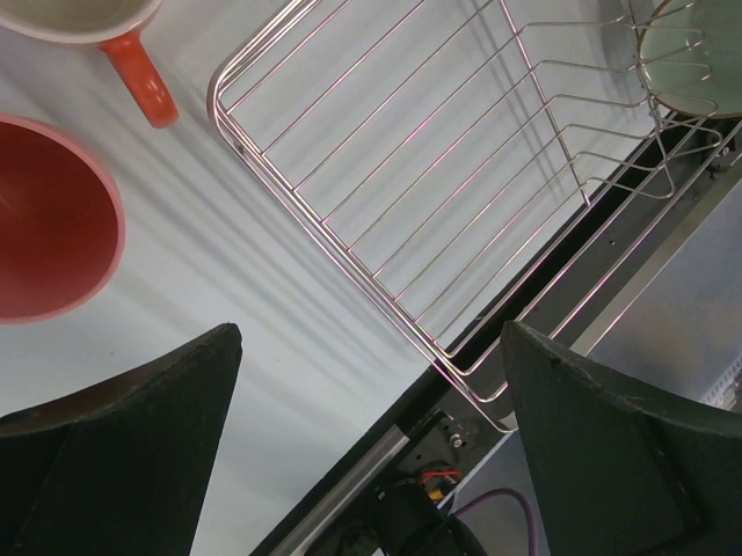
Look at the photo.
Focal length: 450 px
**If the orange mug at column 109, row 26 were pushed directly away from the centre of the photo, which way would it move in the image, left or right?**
Left.

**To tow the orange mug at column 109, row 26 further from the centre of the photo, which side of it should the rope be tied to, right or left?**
Left.

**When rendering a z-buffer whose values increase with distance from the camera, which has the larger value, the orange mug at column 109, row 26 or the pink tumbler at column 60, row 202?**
The pink tumbler.

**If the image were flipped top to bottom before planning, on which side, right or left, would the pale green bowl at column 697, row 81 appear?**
Right.

